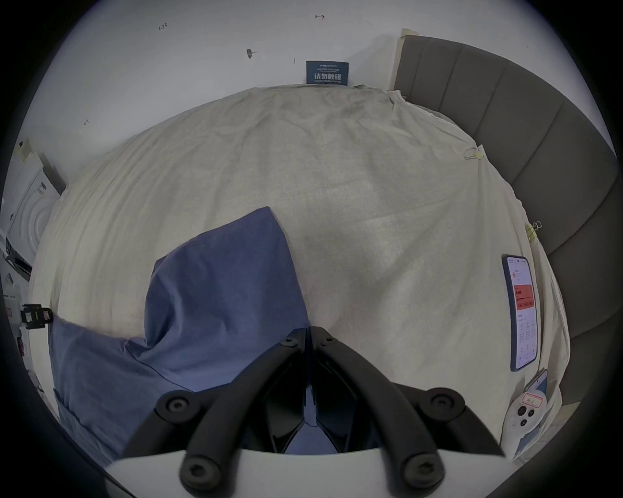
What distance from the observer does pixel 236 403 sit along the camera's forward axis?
0.137ft

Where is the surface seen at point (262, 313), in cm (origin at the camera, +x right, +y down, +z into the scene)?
(-4.0, 5.2, 14.2)

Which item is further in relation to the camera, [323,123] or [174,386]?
[323,123]

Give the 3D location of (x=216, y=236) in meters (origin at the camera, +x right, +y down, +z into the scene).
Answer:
(-0.099, -0.013, 0.174)

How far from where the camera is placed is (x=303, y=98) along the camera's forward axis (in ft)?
1.35

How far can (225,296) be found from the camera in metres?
0.15

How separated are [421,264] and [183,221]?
0.28m

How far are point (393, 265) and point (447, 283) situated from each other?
65 mm

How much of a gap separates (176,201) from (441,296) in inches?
13.61

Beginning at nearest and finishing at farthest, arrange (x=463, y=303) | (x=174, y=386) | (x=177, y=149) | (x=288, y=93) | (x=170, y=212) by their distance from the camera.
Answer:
(x=174, y=386) < (x=463, y=303) < (x=170, y=212) < (x=177, y=149) < (x=288, y=93)

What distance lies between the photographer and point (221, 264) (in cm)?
16.1

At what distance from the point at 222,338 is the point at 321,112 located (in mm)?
441

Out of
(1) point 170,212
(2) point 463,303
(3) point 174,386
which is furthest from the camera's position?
(1) point 170,212

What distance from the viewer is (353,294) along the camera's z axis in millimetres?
154

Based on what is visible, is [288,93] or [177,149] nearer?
[177,149]

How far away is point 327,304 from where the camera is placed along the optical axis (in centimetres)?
15.1

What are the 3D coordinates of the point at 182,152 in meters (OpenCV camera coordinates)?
(-0.262, -0.198, 0.281)

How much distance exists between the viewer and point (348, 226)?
0.609 ft

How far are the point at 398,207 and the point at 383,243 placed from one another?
0.186 feet

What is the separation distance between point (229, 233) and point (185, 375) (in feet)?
0.48

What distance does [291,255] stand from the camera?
0.565ft

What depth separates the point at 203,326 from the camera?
0.442 ft

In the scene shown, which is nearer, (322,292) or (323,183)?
(322,292)
